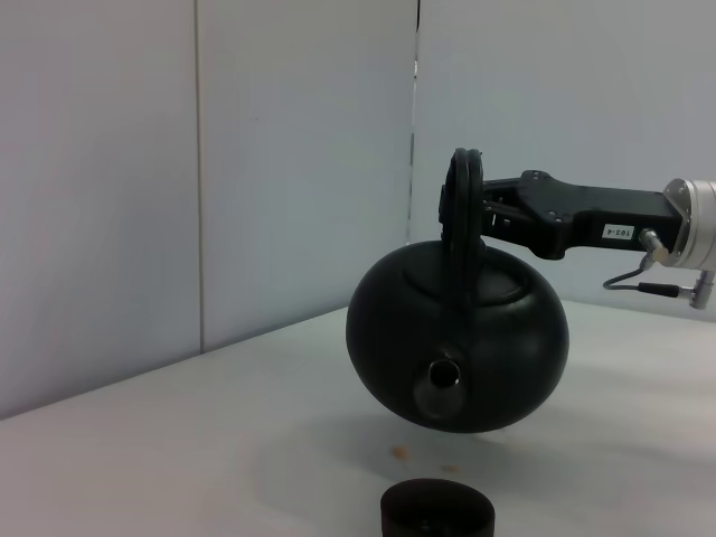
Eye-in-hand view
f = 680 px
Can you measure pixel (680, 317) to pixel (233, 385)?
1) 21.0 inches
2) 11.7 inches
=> 1
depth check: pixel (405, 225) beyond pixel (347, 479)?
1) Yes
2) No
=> 1
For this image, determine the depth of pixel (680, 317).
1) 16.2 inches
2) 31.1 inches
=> 2
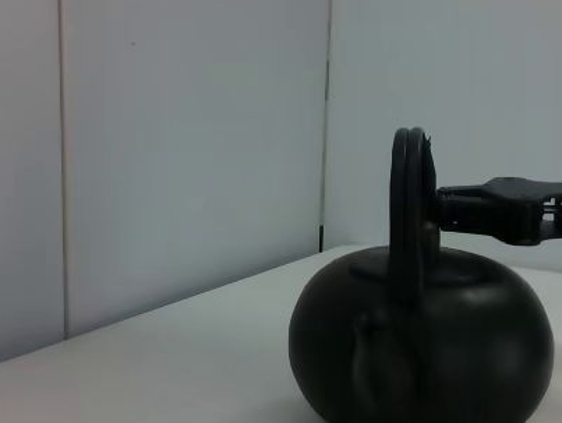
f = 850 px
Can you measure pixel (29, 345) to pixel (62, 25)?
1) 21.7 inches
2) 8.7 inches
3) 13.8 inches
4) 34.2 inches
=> 2
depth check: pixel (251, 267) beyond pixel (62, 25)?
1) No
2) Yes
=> 2
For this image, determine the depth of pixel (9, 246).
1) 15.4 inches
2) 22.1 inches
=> 2
